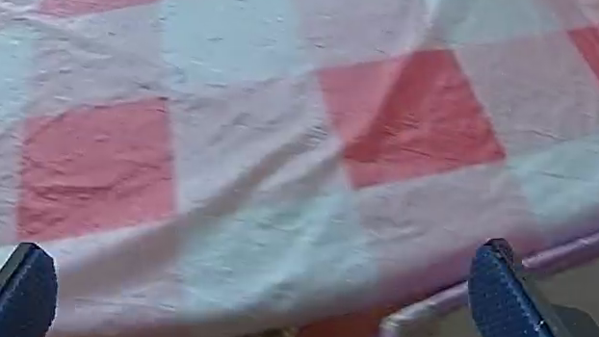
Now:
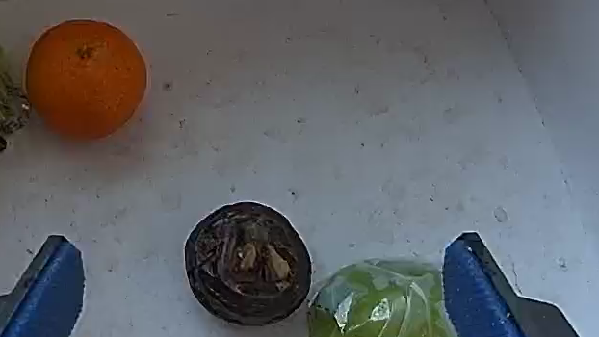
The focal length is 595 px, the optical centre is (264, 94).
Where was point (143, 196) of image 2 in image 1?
out of view
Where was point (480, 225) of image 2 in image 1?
out of view
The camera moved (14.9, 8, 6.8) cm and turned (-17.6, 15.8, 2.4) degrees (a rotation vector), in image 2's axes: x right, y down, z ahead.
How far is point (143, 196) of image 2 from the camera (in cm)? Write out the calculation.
Same point in image 1: out of view, so can't triangulate
Estimated depth ≈ 20.1 cm
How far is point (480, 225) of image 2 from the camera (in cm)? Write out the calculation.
Same point in image 1: out of view, so can't triangulate
Estimated depth ≈ 21.7 cm
